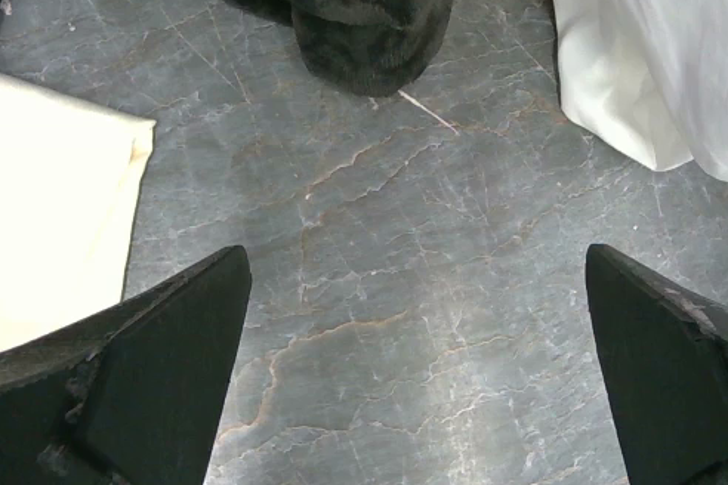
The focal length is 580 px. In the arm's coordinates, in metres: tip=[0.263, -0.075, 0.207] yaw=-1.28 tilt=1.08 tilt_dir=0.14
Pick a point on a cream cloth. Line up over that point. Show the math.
Cream cloth: at (40, 164)
Going straight down, the gripper lands at: (330, 272)
Gap right in the image ≈ -0.153 m
Gap up in the image ≈ 0.055 m
Image right, in the arm's axes = (cos(yaw), sin(yaw)) = (cos(-1.28), sin(-1.28)) = (0.287, -0.958)
Image up, in the arm's axes = (-sin(yaw), cos(yaw)) = (0.958, 0.287)
Move = gap right × image right + gap up × image up = -0.153 × (0.287, -0.958) + 0.055 × (0.958, 0.287) = (0.009, 0.162) m
Goal = tip + move = (0.263, -0.075) + (0.009, 0.162) = (0.272, 0.087) m
Length of the move = √(0.009² + 0.162²) = 0.162 m
Already lined up (within 0.02 m)? 0.162 ≥ 0.02, so no
